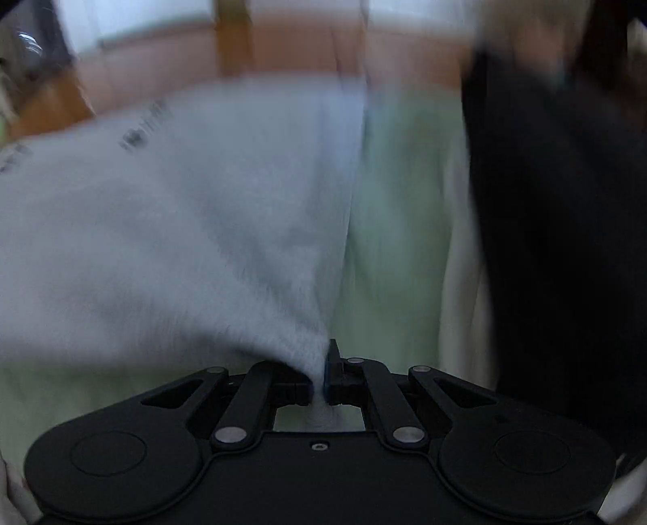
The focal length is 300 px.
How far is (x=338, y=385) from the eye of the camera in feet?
0.29

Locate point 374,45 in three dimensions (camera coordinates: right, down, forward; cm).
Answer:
(17.7, -70.3, 68.3)

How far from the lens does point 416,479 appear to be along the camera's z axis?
41 mm

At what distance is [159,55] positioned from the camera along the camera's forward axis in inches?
28.66

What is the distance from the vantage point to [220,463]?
46 millimetres

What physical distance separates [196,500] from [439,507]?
39 millimetres

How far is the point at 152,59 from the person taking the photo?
0.70 metres

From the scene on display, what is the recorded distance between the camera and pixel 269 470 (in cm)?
4.6

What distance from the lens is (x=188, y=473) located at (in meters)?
0.04

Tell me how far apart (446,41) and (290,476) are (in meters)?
1.33

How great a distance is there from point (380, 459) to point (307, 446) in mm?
15

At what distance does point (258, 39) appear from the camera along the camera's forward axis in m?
0.72

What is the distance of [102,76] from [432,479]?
132.0cm

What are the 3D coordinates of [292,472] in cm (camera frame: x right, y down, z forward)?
(-0.4, 3.5, 4.6)

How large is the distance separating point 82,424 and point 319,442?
5.6 centimetres

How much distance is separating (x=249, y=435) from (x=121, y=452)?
2.8cm

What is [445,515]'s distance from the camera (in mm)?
33

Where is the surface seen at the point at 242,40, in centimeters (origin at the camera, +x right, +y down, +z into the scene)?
(-23.9, -78.2, 72.4)
